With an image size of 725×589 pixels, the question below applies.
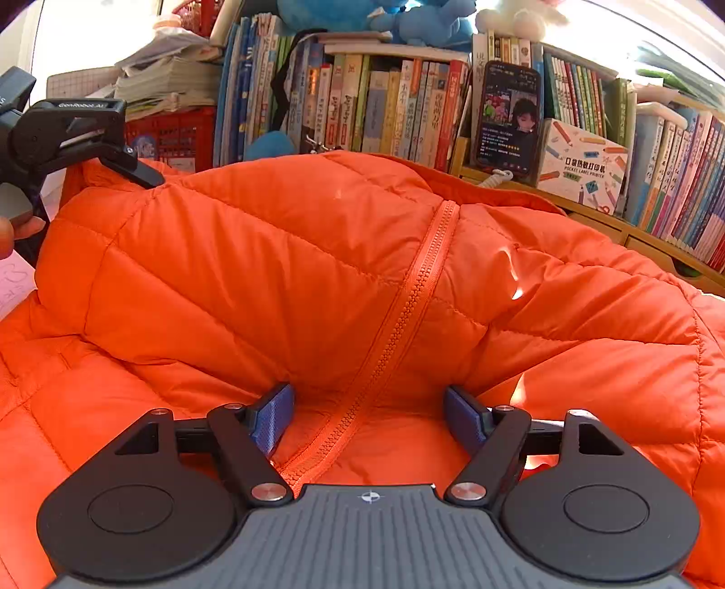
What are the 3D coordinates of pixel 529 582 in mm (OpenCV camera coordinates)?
(23, 39, 33)

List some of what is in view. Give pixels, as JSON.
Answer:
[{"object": "zipper", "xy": [399, 326]}]

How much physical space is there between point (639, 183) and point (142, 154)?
2.677 ft

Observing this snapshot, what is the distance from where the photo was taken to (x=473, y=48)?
352mm

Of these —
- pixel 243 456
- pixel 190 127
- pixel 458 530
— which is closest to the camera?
pixel 458 530

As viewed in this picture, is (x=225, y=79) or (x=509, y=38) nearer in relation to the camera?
(x=509, y=38)

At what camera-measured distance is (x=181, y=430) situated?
79 millimetres

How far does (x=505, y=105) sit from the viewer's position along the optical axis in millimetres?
353

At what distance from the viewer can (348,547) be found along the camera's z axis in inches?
1.70

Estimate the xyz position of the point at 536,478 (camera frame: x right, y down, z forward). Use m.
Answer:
(0.033, 0.034, 0.057)

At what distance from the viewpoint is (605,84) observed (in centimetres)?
31.3

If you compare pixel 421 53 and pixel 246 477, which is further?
pixel 421 53

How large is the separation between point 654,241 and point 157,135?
2.610ft

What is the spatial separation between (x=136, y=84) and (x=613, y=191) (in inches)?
29.09

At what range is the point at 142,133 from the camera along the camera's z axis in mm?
454

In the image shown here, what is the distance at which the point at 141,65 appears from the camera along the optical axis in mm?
368

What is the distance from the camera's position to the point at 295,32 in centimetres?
36.7

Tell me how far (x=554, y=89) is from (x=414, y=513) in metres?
0.514
